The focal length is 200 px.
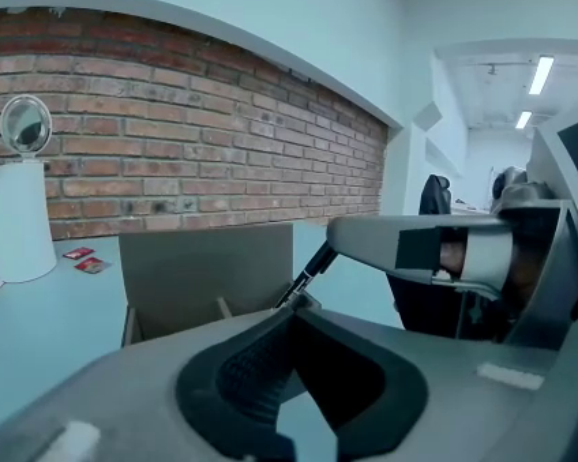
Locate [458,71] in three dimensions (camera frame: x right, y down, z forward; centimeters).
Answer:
(274.5, -248.4, 215.2)

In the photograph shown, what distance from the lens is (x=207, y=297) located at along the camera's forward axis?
165mm

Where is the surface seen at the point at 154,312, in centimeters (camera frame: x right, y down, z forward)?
(-10.4, 6.6, 14.0)

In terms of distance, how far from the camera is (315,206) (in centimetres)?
101.8

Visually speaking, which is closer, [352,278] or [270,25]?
[352,278]

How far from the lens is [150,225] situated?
558 mm

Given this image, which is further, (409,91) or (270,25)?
(409,91)

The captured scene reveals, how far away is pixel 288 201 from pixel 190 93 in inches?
22.16

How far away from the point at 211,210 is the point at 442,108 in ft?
6.126

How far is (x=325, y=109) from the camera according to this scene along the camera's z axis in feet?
2.930

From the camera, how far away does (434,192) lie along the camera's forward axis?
1868 millimetres

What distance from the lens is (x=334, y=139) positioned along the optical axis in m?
0.991

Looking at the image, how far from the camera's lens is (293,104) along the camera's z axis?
2.540 ft

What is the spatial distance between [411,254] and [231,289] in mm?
144

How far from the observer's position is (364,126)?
113.8cm

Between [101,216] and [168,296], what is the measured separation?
538 millimetres

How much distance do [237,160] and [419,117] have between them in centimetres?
137.4

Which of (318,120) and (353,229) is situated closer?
(353,229)

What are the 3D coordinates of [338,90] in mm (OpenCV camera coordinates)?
(241, -670, 840)

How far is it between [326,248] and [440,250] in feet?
0.242

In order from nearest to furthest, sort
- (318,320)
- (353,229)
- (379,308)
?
(318,320) < (353,229) < (379,308)

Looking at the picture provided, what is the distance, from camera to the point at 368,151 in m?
1.229

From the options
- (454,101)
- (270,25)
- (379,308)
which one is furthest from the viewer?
(454,101)
